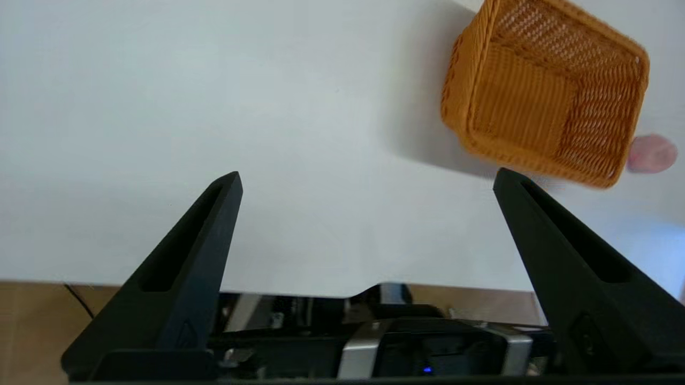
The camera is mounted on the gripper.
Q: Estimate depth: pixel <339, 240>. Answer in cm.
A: The camera is 42.9 centimeters from pixel <339, 240>.
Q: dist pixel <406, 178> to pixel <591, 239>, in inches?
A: ~14.7 inches
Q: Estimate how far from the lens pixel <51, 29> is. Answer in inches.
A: About 11.6 inches from the camera.
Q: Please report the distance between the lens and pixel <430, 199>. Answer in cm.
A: Estimated at 47.7 centimeters.
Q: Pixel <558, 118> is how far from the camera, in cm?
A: Roughly 53.4 centimeters from the viewpoint.
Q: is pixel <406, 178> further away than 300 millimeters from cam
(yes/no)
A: yes
